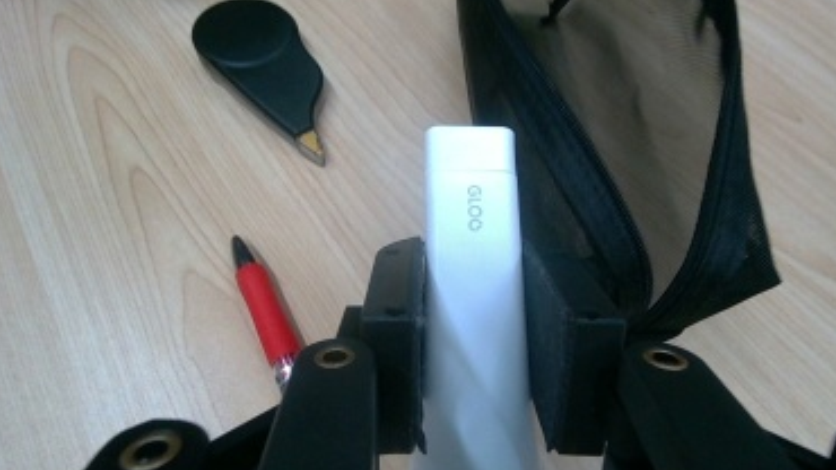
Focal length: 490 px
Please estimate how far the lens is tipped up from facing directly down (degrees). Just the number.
31
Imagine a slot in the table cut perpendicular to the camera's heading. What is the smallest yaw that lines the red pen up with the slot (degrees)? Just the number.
61
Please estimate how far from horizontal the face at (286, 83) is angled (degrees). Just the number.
3
